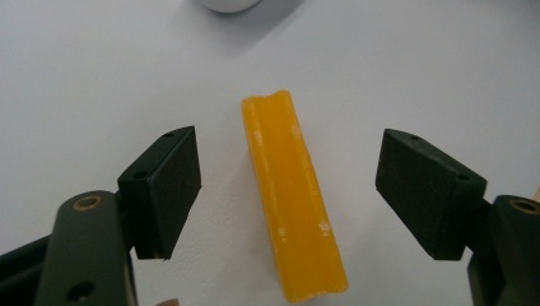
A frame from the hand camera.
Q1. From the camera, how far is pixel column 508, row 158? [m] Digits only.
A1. 0.219

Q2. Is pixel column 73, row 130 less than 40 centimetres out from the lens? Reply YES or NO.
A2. YES

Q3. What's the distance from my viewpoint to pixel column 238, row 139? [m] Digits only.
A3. 0.219

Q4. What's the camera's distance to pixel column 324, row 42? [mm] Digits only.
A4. 257

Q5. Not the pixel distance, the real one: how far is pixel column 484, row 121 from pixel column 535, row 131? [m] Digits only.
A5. 0.042

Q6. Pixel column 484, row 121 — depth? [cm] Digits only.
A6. 23.0

